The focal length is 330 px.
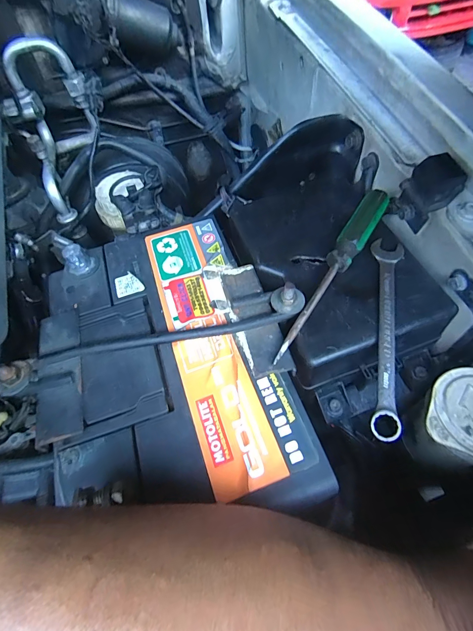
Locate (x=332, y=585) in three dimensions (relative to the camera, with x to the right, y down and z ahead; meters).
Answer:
(0.035, 0.098, 0.119)

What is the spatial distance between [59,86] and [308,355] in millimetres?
545

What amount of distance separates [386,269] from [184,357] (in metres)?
0.168

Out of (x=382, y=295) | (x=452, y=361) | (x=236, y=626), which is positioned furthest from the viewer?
(x=452, y=361)

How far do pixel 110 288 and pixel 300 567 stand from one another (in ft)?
0.768

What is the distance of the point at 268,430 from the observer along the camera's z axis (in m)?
0.205

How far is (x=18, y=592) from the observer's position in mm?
87

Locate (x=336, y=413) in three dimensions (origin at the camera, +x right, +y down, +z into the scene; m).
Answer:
(0.081, 0.080, 0.267)

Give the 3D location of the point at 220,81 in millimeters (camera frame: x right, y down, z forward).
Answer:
(-26, -382, 534)

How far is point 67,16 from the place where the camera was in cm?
39.7

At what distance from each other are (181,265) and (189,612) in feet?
0.763

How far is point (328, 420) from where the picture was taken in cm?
26.5

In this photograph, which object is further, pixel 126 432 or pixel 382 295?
pixel 382 295

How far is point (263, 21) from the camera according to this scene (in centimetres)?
43.5

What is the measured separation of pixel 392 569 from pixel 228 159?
59.5 cm

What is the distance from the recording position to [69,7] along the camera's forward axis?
38.8 cm

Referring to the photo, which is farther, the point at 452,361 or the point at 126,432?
the point at 452,361

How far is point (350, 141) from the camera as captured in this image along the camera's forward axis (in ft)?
1.049

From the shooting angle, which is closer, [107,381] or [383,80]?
[107,381]

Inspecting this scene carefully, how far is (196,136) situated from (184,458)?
0.580 metres

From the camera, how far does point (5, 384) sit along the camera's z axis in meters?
0.223

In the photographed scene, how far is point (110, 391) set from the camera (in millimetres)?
228

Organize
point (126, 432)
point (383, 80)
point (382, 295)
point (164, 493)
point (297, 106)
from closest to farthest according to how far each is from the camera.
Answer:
point (164, 493) < point (126, 432) < point (382, 295) < point (383, 80) < point (297, 106)
